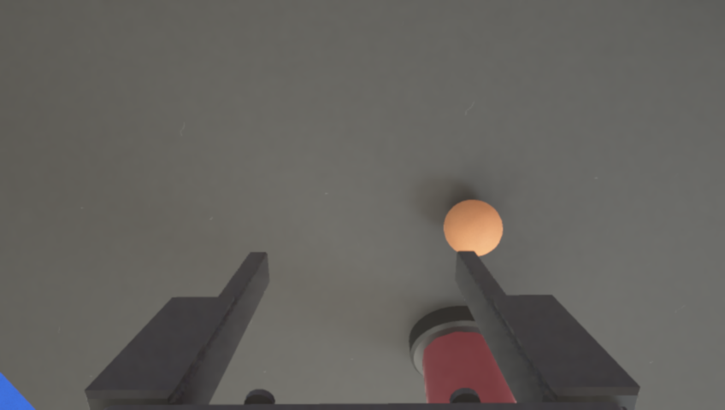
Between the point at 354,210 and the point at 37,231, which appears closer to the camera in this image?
the point at 354,210

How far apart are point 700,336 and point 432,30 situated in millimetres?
372

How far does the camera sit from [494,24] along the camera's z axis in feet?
0.710

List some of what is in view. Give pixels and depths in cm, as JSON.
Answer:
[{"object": "ball", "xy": [473, 227], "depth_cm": 24.7}]

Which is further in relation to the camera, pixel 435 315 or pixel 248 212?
pixel 435 315

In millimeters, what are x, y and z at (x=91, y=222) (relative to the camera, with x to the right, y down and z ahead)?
(-216, 14, 299)

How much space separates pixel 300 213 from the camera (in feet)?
0.946

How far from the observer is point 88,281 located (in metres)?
0.333

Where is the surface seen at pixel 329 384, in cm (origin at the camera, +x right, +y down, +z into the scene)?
(-3.5, 19.2, 40.1)

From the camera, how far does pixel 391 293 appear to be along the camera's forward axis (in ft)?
1.079

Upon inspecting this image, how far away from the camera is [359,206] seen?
0.929 feet

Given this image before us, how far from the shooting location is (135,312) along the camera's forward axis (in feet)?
1.154

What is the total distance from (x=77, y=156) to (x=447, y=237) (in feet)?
0.884

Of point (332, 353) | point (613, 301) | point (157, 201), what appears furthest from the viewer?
point (332, 353)

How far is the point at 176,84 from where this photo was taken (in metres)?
0.240

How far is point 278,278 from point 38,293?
0.737 feet

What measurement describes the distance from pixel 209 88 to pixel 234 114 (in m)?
0.022

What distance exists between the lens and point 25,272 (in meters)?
0.330
